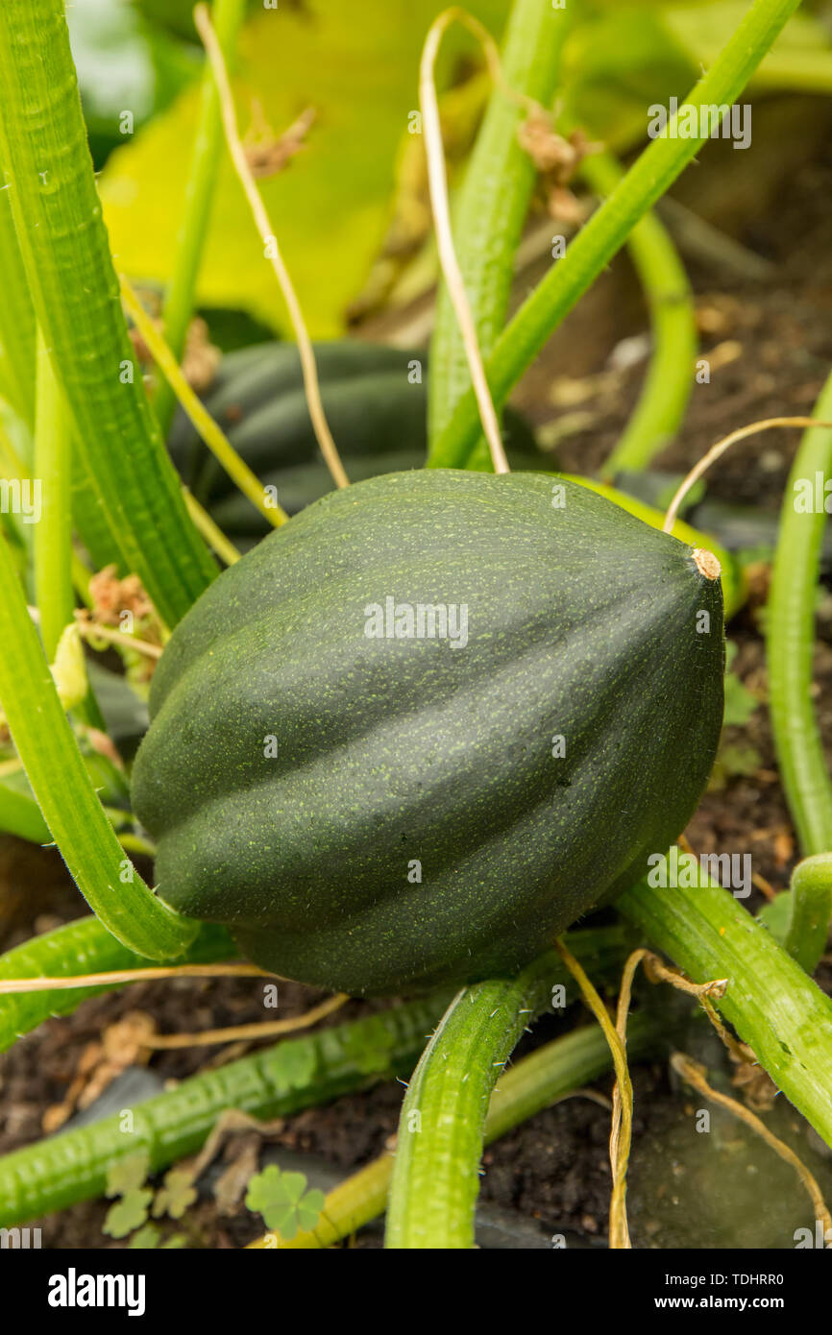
The acorn squash near [433, 726] has a width of 0.105 meters.
The estimated width of the small clover leaf near [284, 1201] is 0.019 meters.
The acorn squash near [433, 726] appears at a camera distance of 0.369 meters.
From the acorn squash near [433, 726] to the small clover leaf near [284, 1201] it is 0.139 meters.
